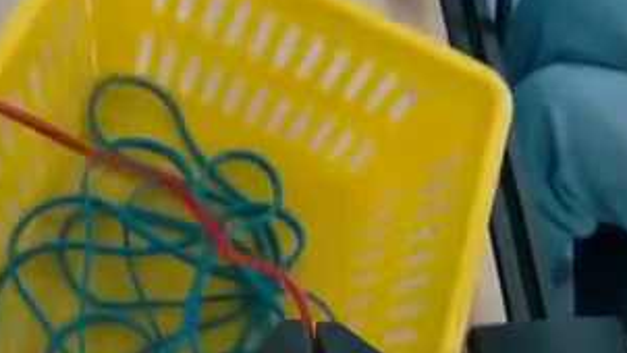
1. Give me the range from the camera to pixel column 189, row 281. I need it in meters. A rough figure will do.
around 0.19 m
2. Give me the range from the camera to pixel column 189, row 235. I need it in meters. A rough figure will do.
around 0.20 m
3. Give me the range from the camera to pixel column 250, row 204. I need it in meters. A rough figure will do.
around 0.21 m
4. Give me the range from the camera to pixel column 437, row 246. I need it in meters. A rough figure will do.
around 0.17 m
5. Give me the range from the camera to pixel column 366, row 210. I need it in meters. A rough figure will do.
around 0.22 m
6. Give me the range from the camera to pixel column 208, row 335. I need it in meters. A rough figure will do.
around 0.19 m
